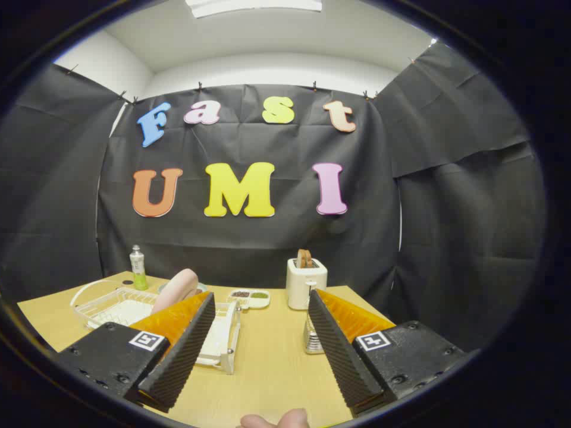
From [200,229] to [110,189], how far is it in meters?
0.716

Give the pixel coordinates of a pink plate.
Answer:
(176, 289)

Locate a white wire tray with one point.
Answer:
(107, 304)

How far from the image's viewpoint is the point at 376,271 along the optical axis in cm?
96.2

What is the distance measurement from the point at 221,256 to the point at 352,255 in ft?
2.253

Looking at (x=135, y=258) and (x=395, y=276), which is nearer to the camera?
(x=135, y=258)

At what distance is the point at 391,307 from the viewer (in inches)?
35.83

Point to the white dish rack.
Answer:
(226,336)

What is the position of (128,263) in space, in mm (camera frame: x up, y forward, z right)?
(-340, 817, -925)

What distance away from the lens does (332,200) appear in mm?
993

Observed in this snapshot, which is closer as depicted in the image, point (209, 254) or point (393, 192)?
point (209, 254)

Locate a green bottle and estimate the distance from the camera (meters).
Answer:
(138, 268), 0.581 meters

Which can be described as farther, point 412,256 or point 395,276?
point 395,276

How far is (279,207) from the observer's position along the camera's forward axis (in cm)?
97.1

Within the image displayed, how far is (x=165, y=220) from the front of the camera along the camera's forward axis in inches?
34.85

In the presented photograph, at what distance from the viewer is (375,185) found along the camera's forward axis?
1.012 m

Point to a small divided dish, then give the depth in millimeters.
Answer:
(249, 298), 665 millimeters

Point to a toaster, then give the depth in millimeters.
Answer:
[306,283], 582 millimeters

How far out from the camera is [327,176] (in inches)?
39.50

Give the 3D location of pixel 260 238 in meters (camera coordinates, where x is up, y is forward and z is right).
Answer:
(-0.140, 0.937, -0.124)

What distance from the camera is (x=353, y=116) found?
104.3cm

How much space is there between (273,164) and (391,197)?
71.5cm

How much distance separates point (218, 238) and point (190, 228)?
163mm
